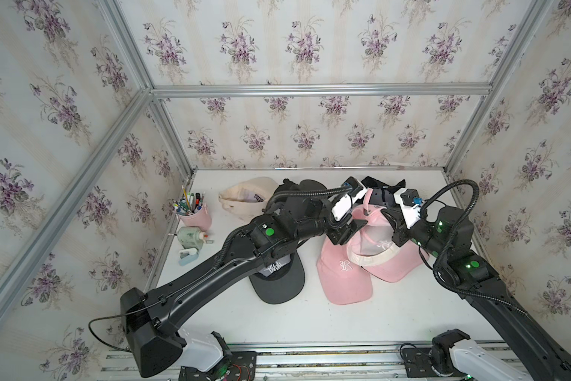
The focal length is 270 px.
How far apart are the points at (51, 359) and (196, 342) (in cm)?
36.7
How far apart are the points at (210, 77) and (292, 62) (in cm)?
29.3
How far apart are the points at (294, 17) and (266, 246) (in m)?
0.724
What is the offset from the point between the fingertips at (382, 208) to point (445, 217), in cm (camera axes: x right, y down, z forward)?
8.1, 1.0, -18.3
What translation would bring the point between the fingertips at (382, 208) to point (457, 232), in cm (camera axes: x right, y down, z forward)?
9.4, 3.8, -20.4
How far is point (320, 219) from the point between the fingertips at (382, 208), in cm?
25.4
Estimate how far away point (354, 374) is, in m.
0.742
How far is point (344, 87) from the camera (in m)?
1.000
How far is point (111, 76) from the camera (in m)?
0.800
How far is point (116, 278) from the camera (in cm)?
81.9
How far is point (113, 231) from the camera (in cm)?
81.6
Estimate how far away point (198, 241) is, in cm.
94.4
